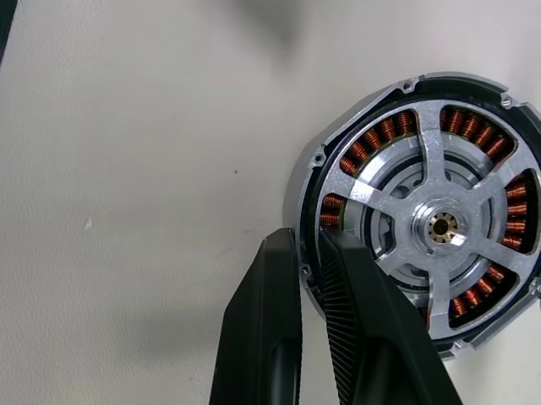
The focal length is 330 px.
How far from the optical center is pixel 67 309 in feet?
0.33

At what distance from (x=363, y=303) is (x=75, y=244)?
8.5 centimetres

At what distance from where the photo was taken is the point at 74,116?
0.322 feet

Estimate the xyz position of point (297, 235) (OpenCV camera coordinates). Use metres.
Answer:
(0.010, 0.010, 0.107)

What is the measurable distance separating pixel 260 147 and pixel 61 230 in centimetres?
6.9

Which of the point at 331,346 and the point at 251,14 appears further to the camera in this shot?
the point at 251,14

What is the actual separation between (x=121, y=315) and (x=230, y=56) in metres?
0.09

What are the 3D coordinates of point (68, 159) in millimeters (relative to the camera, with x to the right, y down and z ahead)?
(-59, -13, 98)

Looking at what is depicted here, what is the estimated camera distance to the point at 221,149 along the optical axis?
116 millimetres

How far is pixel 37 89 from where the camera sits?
94 millimetres

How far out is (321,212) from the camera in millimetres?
107

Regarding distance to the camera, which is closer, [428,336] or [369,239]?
[428,336]

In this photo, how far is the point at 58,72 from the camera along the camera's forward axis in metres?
0.10

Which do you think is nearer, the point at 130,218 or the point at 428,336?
the point at 428,336

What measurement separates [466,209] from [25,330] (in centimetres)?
13.5

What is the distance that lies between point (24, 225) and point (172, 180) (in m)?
0.04

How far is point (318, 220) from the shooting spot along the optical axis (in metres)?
0.10

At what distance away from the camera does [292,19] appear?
124mm

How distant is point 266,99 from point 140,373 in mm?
103

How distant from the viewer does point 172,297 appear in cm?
11.3

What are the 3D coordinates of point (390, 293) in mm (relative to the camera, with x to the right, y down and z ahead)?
(25, 18, 67)
